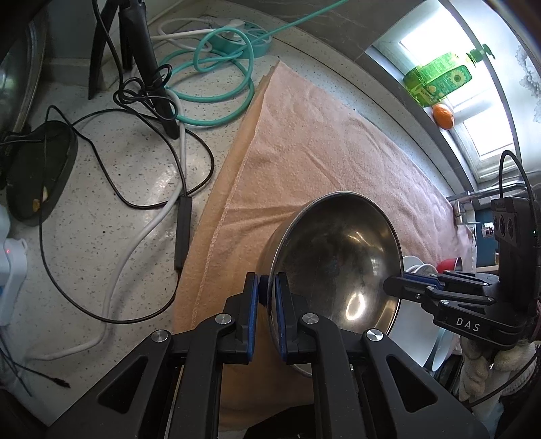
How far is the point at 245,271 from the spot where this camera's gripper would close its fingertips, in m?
0.06

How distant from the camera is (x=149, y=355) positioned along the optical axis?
0.05m

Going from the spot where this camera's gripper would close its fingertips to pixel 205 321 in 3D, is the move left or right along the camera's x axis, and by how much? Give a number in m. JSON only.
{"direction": "left", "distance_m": 0.025}

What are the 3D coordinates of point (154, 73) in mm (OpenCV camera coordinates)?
(-100, -134, 128)

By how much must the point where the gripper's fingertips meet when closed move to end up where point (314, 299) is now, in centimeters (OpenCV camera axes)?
(4.0, 2.8, 3.2)

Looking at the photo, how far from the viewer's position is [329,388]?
43mm

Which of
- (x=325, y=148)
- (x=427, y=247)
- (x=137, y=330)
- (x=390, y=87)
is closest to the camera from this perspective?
(x=137, y=330)

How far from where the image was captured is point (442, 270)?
0.28 metres

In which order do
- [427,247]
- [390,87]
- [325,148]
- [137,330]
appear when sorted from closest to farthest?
[137,330]
[325,148]
[427,247]
[390,87]

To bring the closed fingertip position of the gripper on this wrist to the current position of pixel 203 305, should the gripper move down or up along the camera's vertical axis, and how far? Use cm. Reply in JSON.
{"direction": "down", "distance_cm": 3.4}

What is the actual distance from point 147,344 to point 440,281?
23.3 cm

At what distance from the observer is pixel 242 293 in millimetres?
99

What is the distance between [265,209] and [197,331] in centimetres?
14.1

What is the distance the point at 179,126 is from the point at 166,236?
4.93 inches

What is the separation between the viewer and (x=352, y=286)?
17.4cm

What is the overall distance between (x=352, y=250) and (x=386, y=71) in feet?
1.44

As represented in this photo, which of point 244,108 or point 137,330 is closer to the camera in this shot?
point 137,330

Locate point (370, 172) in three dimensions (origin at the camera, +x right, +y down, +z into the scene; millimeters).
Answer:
(152, -76, 269)

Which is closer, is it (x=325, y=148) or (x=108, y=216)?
(x=108, y=216)

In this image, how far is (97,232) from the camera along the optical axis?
0.16 m

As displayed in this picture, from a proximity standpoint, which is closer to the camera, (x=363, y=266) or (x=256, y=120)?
(x=363, y=266)

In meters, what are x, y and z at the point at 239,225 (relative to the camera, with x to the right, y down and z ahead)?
(-0.024, 0.001, 0.185)

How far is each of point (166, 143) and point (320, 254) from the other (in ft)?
0.61

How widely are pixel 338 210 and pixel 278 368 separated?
166mm

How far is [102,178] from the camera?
0.17 meters

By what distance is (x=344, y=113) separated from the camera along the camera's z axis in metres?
0.28

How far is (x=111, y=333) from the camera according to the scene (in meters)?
0.15
